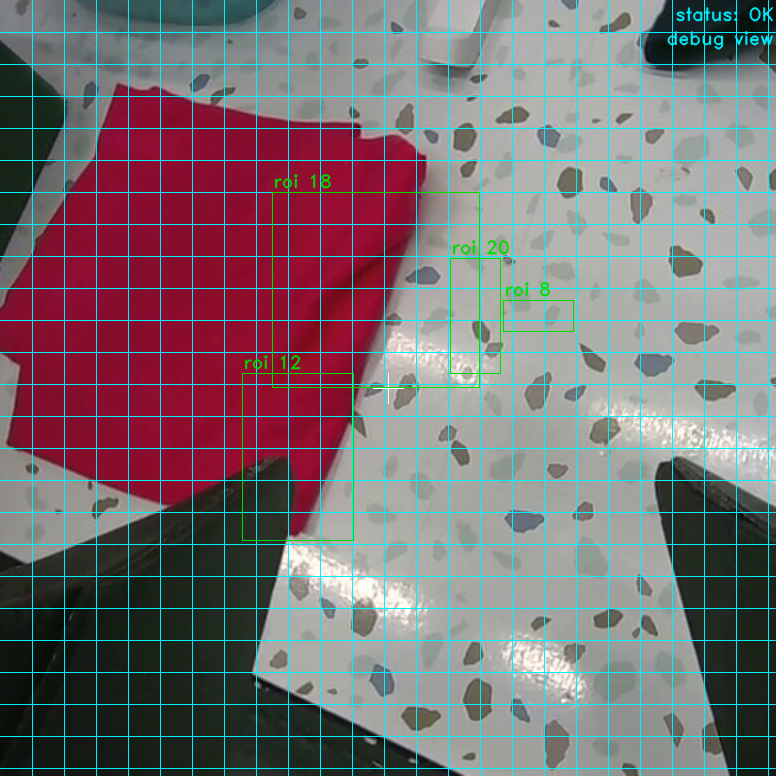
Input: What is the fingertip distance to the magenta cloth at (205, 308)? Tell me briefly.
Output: 0.280 metres away.
